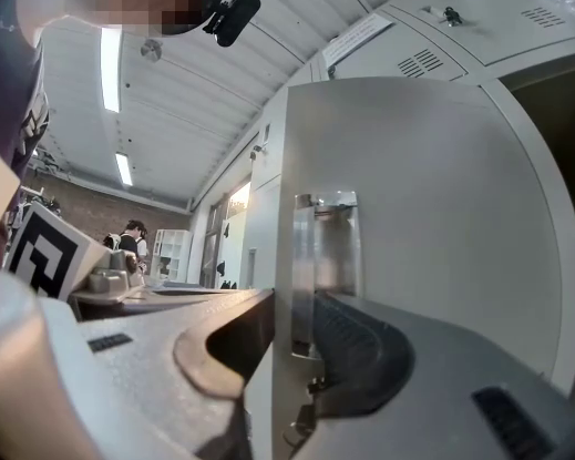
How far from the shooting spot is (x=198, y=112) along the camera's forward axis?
5.309 ft

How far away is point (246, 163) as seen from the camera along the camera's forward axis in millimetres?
2231

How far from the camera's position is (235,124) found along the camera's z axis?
184.9 centimetres

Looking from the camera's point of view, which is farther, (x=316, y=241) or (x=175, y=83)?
(x=175, y=83)

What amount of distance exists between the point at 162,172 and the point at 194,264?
201.5cm

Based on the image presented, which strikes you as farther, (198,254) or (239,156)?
(198,254)

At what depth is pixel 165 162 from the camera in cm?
251.9

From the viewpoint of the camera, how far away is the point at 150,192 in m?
3.633

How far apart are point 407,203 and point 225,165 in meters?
2.777

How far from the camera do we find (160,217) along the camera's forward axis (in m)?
3.712

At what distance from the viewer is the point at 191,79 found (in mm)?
1187

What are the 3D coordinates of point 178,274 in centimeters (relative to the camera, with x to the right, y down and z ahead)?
(-233.9, 99.3, 330.3)

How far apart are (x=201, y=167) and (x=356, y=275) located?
3.336 m

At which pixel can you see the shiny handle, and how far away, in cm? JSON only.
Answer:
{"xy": [321, 249], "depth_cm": 10.8}

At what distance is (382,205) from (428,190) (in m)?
0.041

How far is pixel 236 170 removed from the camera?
239.4 centimetres

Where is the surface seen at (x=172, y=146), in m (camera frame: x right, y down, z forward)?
(-1.832, -1.252, 2.168)

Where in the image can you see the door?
(439, 237)

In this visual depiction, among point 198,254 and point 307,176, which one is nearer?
point 307,176
